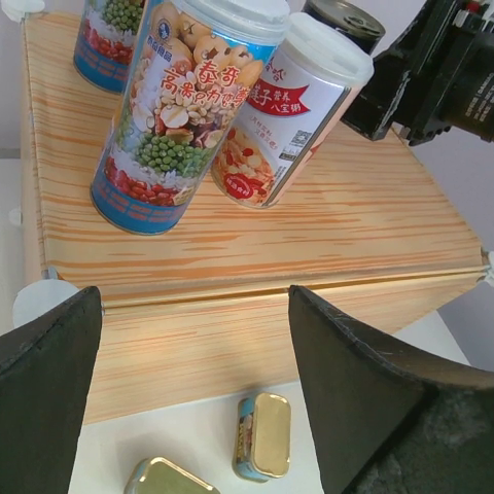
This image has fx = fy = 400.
Reading the objects left to right like words in a sentence, does the tall can at x=110, y=21 come before or after the dark can at x=355, y=15?
A) before B) after
A)
Counting items across the picture from one side, which side, right or left, should you count from for the tall can at x=110, y=21 to be counted before the dark can at x=355, y=15?
A) left B) right
A)
